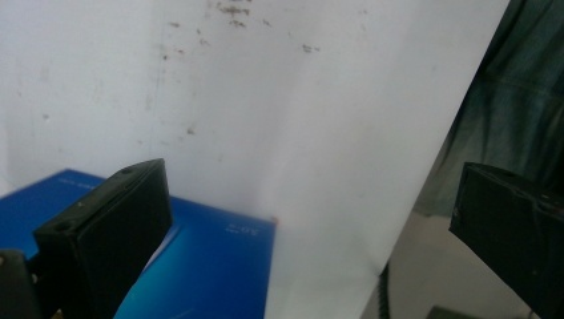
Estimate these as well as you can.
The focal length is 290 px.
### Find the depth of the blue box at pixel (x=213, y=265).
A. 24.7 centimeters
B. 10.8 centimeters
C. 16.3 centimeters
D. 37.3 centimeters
A

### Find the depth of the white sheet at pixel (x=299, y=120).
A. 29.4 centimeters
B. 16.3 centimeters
A

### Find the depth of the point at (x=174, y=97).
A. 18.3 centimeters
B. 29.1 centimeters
B

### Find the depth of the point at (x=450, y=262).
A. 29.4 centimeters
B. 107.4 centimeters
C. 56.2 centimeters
B

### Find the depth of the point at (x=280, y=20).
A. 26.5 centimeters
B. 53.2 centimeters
A

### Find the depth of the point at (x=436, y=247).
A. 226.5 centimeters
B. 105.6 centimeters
B

